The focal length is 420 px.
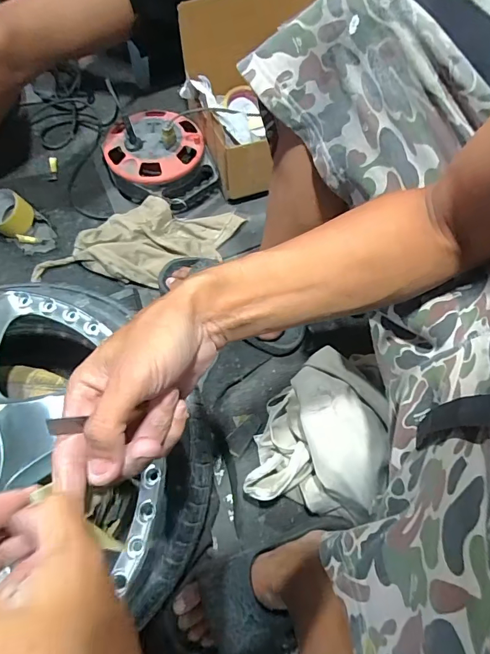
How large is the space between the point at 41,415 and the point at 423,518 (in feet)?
1.180

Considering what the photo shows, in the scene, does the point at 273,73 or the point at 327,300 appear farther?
the point at 273,73

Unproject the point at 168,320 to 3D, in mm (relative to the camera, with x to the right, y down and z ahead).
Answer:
(-48, -4, 265)

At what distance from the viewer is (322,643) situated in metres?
0.360

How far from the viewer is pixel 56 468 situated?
0.802 ft

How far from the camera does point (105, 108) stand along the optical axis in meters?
1.036

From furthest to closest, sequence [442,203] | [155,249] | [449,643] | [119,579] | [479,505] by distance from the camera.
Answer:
[155,249]
[119,579]
[442,203]
[479,505]
[449,643]

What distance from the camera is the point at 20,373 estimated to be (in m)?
0.529

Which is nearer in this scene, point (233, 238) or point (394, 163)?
point (394, 163)

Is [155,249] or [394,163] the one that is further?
[155,249]

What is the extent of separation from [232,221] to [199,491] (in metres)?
0.553

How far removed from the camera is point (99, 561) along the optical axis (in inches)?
7.00

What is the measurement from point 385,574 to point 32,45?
970mm

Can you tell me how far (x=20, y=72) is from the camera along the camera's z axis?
720mm

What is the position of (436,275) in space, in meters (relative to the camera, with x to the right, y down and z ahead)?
(0.160, -0.043, 0.348)

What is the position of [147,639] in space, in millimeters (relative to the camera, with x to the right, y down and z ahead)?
(-127, 407, 544)

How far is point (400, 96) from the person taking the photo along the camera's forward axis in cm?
37.3

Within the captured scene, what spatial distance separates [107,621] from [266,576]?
0.411 metres

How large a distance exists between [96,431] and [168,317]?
0.080 metres

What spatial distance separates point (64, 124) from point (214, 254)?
535mm

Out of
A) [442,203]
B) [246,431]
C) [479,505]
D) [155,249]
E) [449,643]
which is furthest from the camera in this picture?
[155,249]

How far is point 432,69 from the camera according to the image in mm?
360

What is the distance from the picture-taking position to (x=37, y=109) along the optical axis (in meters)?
1.023
